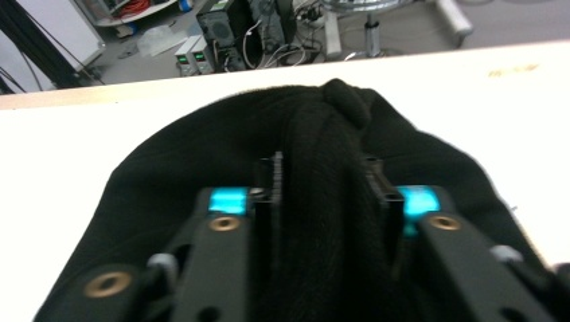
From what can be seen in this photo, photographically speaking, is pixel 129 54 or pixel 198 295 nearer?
pixel 198 295

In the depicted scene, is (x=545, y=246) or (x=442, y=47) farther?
(x=442, y=47)

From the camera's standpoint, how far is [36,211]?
10.49 inches

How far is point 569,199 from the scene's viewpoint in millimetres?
177

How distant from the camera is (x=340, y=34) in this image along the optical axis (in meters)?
1.624

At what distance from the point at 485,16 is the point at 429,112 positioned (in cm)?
154.1

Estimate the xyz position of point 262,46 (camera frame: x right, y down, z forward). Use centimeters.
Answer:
(-12.5, -64.8, 164.9)

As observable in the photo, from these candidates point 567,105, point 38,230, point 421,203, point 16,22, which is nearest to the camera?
point 421,203

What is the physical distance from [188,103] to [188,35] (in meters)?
2.172

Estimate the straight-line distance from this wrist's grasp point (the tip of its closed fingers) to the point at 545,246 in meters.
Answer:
0.148

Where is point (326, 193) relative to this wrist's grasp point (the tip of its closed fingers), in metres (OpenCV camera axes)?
(0.003, 0.003, -0.027)

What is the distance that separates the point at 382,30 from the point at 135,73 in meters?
1.617

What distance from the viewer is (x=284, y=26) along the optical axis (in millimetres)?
1590

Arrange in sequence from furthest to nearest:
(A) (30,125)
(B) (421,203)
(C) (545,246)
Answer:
(A) (30,125) → (C) (545,246) → (B) (421,203)

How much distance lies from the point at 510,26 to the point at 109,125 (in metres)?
1.608

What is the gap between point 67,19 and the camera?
186.0 centimetres

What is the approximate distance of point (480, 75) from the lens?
0.272 meters

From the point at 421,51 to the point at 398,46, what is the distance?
0.115 m

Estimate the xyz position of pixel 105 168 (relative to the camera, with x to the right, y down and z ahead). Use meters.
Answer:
(-0.175, 0.008, 0.283)

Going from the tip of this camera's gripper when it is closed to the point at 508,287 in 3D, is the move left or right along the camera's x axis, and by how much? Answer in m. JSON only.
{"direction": "right", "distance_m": 0.031}

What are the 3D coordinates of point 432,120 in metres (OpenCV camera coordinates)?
(0.113, -0.031, 0.223)

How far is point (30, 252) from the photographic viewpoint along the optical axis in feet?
0.769

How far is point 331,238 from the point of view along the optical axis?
0.079m

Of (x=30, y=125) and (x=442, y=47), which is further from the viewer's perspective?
(x=442, y=47)

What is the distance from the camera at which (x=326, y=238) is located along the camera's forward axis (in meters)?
0.079

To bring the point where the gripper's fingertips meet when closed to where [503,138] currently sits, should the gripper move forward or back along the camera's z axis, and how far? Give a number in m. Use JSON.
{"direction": "forward", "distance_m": 0.094}

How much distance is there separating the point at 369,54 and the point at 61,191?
1066mm
